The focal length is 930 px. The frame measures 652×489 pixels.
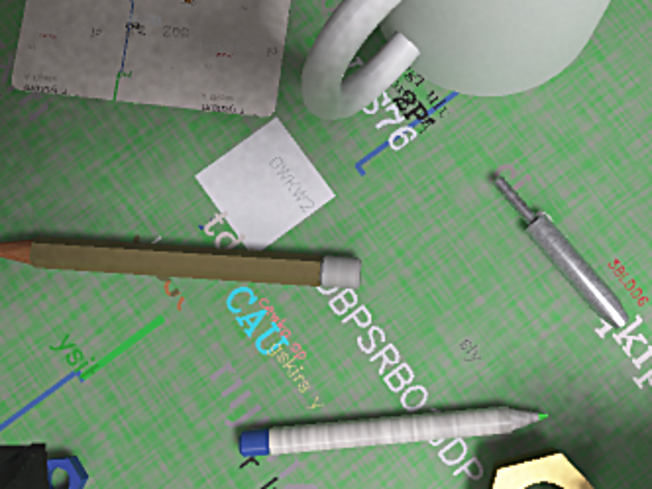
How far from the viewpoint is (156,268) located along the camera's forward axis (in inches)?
11.45

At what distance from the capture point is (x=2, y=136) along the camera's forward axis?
0.309 m

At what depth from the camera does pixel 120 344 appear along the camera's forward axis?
29.9 centimetres

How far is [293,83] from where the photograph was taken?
0.300m

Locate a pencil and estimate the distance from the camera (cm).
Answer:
[181, 262], 29.0 cm

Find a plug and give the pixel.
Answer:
[566, 260]

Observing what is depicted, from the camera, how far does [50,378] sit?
0.300 metres

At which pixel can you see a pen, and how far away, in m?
(383, 431), 0.280 m

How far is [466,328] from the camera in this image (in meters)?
0.288
